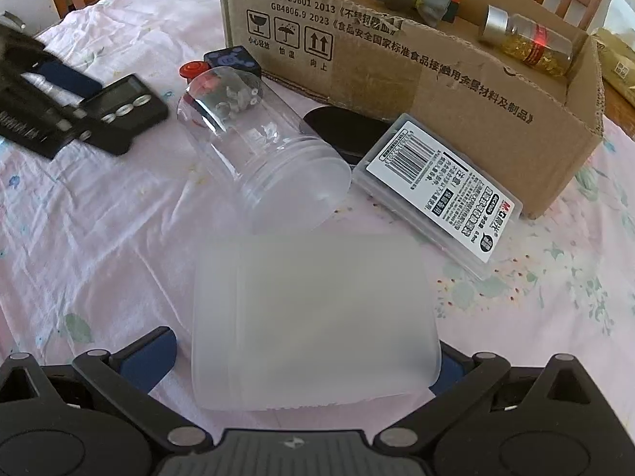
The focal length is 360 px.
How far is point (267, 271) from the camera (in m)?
0.121
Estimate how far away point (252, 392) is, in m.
0.105
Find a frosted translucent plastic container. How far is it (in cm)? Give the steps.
Position in the image: (301, 320)
Edges: (193, 327), (432, 310)
Size in pixels = √((432 - 193)² + (327 - 310)²) = 240 px
Real size ≈ 8.0 cm
Distance from the camera = focal length × real size / size in pixels = 360 × 8.0 / 240 = 12.0 cm
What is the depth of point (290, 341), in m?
0.110
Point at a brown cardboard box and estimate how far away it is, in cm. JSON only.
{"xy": [304, 13], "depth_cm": 17.6}
